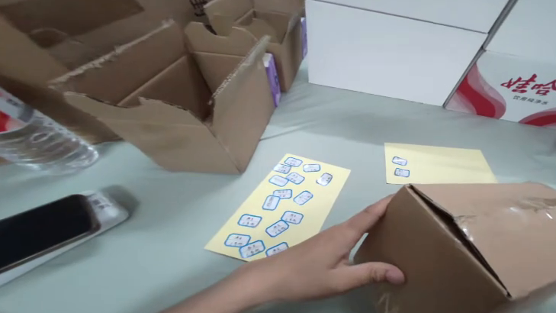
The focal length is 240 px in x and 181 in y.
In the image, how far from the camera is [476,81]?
399 millimetres

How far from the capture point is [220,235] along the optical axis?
0.365 meters

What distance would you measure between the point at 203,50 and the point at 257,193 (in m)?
0.306

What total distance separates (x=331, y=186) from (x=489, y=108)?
0.460m

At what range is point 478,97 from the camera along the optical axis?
1.409 ft

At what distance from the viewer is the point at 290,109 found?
541 mm

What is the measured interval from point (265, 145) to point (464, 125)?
0.444 m

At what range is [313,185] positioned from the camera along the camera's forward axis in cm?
39.2

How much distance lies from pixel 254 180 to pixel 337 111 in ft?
0.853

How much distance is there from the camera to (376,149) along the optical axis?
425 millimetres

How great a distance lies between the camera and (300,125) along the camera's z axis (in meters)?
0.499

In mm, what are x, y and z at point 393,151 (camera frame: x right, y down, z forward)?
(210, -10, 417)

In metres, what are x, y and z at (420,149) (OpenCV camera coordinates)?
(0.270, -0.017, 0.413)

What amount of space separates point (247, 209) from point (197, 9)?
1.604ft

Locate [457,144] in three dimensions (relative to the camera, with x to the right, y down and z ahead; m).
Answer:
(0.360, -0.030, 0.412)

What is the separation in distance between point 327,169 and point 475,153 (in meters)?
0.306

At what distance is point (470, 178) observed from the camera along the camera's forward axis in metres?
0.349

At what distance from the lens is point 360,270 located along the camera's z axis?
183mm
